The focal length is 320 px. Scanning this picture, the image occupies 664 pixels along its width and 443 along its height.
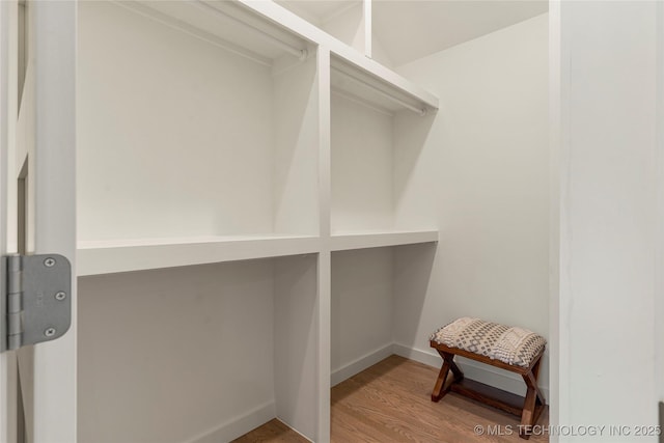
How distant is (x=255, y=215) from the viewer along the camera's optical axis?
1684mm

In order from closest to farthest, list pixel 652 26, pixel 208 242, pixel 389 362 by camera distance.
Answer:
pixel 652 26 → pixel 208 242 → pixel 389 362

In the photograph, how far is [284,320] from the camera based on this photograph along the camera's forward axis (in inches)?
66.8

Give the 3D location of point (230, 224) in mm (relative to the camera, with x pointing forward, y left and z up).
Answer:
(1595, 501, -15)

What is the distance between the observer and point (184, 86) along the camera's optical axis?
1426 millimetres

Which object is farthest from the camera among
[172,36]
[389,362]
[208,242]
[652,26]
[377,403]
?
[389,362]

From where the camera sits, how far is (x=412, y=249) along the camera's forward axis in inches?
97.3

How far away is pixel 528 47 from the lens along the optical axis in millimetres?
1925

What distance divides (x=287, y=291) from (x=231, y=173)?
0.66 metres

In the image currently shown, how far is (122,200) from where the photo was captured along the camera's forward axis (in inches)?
49.5

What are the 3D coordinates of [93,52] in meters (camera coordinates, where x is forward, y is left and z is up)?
(1.18, 0.88, 0.62)

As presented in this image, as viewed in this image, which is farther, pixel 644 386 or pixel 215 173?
pixel 215 173

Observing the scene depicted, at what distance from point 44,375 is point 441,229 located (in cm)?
224

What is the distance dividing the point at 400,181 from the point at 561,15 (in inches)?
85.6

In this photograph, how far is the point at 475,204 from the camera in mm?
2131

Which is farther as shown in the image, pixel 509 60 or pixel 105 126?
pixel 509 60

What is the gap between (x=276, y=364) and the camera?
1756 mm

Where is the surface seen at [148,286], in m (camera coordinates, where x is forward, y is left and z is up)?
(1.33, 0.76, -0.27)

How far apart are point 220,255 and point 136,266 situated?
27 cm

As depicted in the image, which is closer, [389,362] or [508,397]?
[508,397]

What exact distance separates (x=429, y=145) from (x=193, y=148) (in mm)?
1617

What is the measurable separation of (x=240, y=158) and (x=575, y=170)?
1.49 meters

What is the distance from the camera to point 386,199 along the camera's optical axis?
8.19ft
